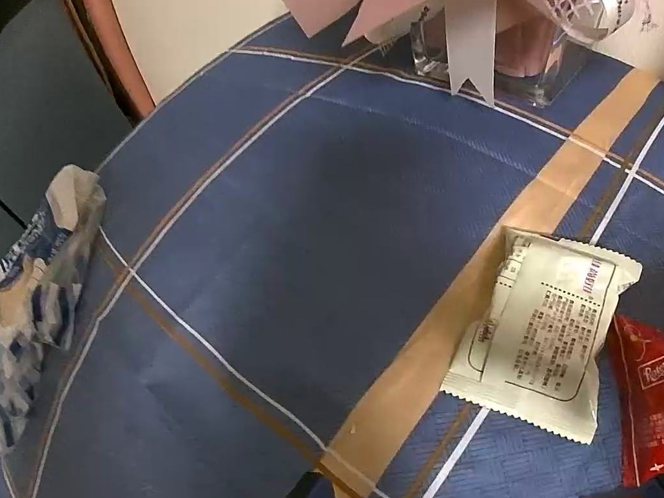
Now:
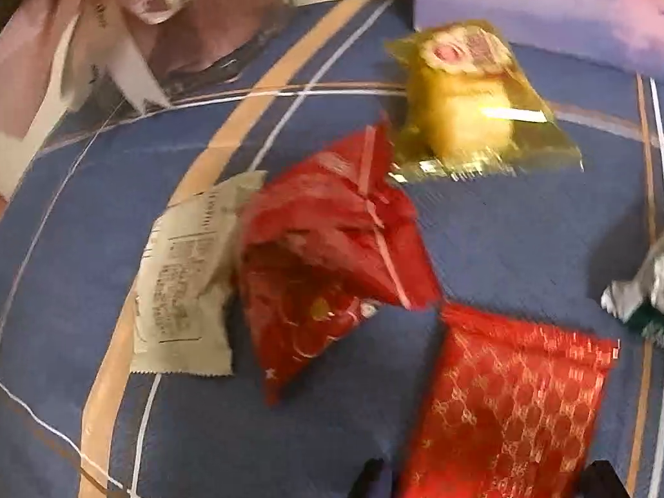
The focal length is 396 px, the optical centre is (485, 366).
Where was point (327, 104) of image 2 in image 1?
[652, 199]
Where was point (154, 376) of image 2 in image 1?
[479, 408]
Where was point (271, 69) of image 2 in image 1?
[586, 119]
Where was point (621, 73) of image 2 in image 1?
out of view
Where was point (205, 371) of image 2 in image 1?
[560, 430]
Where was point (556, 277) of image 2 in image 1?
out of view
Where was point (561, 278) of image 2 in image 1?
out of view
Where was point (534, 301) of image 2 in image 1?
out of view
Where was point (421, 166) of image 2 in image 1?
out of view
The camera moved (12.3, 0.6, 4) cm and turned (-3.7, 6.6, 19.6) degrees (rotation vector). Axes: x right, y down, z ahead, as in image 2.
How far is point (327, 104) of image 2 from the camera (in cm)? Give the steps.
Match in image 1: (652, 199)
Lens distortion: too large to triangulate
Depth by eye ≈ 16.7 cm
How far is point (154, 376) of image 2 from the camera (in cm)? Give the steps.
Match in image 1: (479, 408)
Lens distortion: too large to triangulate
Depth by eye ≈ 12.3 cm
